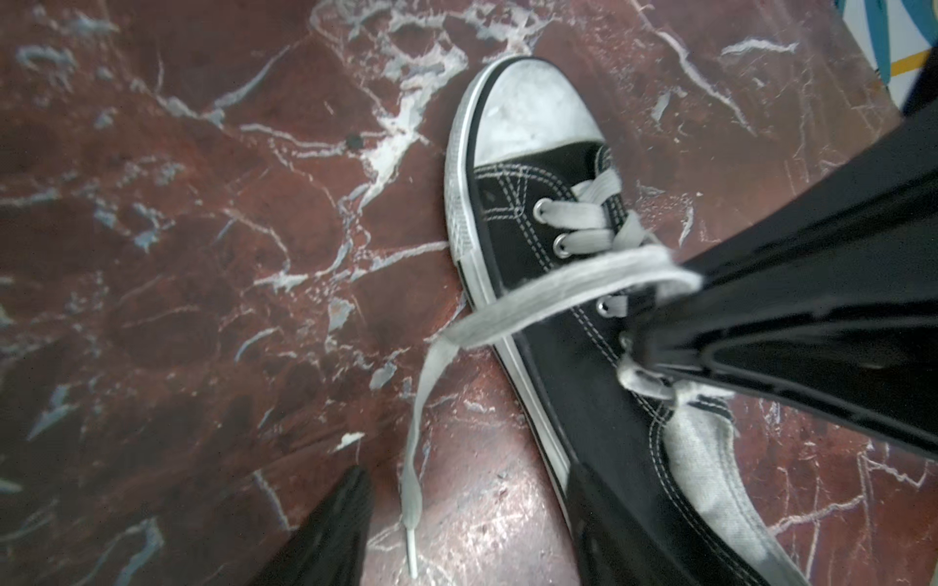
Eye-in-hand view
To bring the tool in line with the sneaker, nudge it right.
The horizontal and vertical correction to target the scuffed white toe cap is 3.1 cm right and 8.8 cm up.
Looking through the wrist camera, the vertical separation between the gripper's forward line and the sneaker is 3.5 cm up.
